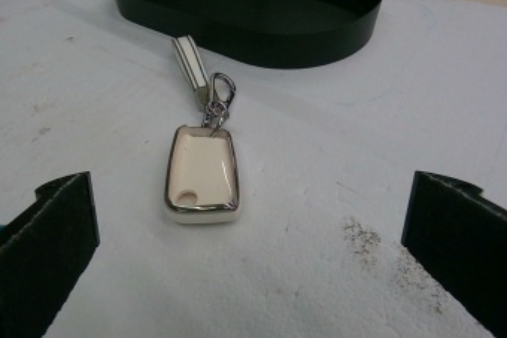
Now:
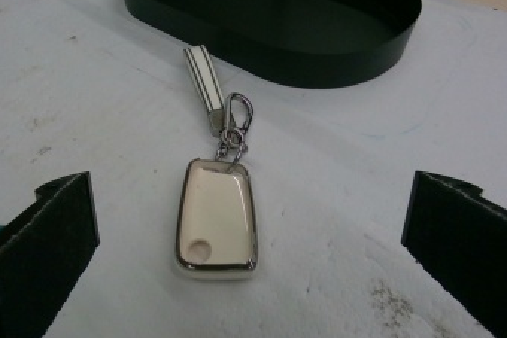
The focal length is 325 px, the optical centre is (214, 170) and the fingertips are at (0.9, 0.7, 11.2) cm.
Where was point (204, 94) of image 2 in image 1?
[190, 75]
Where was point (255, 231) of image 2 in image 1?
[237, 182]
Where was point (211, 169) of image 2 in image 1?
[196, 135]
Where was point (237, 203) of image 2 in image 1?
[221, 160]
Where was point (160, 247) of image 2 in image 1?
[150, 203]
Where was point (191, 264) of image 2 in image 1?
[180, 208]
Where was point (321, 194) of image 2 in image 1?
[297, 152]
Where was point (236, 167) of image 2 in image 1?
[219, 132]
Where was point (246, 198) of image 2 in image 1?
[229, 155]
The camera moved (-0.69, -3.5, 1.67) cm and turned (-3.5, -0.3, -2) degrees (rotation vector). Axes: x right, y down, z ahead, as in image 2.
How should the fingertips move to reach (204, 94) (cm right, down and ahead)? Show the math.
Same point in image 1: (190, 75)
Lens distortion: small
With the camera's turn undone = (190, 75) rotated by (3.5, 0.3, 2) degrees = (195, 52)
Disparity in y = 52 - 94 = -42 px
Pixels from centre = 52 - 170 = -118 px
Depth = (focal length · move down - pixels from centre · move ahead) / disparity = (325 · (-3.5) - (-118) · 1.67) / (-42) = (-1137.5 - (-197.06)) / (-42) = -940.44 / (-42) = 22.4 cm
Right of the camera = (x - centre x) · depth / focal length = (204 - 214) · 22.4 / 325 = -0.7 cm
Down from the camera = (y - centre y) · depth / focal length = (94 - 170) · 22.4 / 325 = -5.2 cm
From the fingertips = (right, down, depth) - fingertips = (-0.7, -5.2, 22.4) - (0.9, 0.7, 11.2) = (-1.6, -5.9, 11.2) cm
Between the fingers? no
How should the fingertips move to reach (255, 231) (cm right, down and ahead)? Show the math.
Same point in image 1: (237, 182)
Lens distortion: small
With the camera's turn undone = (237, 182) rotated by (3.5, 0.3, 2) degrees = (239, 163)
Disparity in y = 163 - 231 = -68 px
Pixels from centre = 163 - 170 = -7 px
Depth = (focal length · move down - pixels from centre · move ahead) / disparity = (325 · (-3.5) - (-7) · 1.67) / (-68) = (-1137.5 - (-11.69)) / (-68) = -1125.81 / (-68) = 16.6 cm
Right of the camera = (x - centre x) · depth / focal length = (255 - 214) · 16.6 / 325 = 2.1 cm
Down from the camera = (y - centre y) · depth / focal length = (231 - 170) · 16.6 / 325 = 3.1 cm
From the fingertips = (right, down, depth) - fingertips = (2.1, 3.1, 16.6) - (0.9, 0.7, 11.2) = (1.2, 2.4, 5.4) cm
Between the fingers? no
